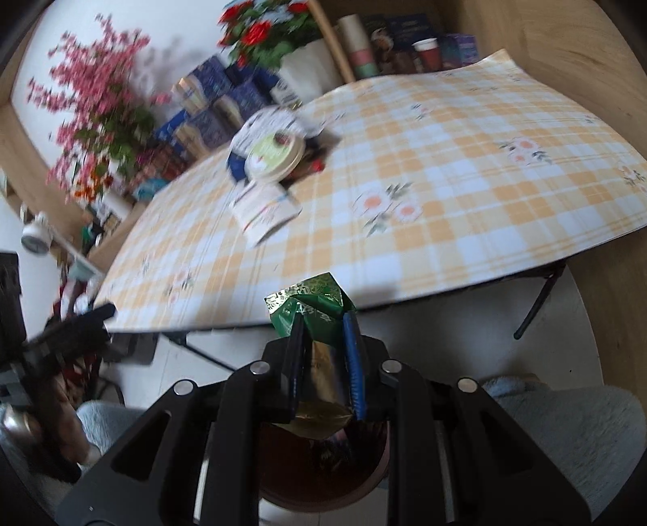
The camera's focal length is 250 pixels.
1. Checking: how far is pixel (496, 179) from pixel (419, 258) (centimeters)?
12.3 centimetres.
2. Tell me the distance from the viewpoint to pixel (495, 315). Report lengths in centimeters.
54.0 centimetres.
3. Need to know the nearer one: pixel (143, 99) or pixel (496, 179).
Pixel (496, 179).
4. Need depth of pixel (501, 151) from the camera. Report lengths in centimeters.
20.8 centimetres.
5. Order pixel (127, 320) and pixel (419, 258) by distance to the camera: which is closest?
Pixel (419, 258).
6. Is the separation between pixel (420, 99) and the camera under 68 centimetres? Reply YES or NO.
YES.
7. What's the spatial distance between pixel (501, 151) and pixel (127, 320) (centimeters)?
57.9 centimetres.
